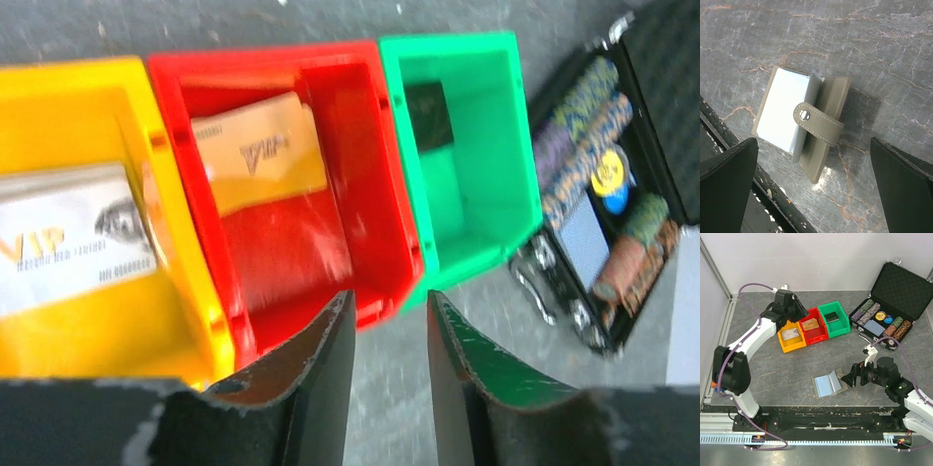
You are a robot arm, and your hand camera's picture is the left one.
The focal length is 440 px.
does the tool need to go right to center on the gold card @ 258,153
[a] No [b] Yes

a

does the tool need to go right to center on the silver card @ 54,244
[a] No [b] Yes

a

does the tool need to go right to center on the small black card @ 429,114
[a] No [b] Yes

b

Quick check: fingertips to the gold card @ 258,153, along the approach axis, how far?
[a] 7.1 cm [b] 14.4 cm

b

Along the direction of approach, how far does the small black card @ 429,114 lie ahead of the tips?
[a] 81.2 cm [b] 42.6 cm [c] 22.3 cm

c

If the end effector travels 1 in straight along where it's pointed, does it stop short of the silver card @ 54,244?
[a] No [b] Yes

b

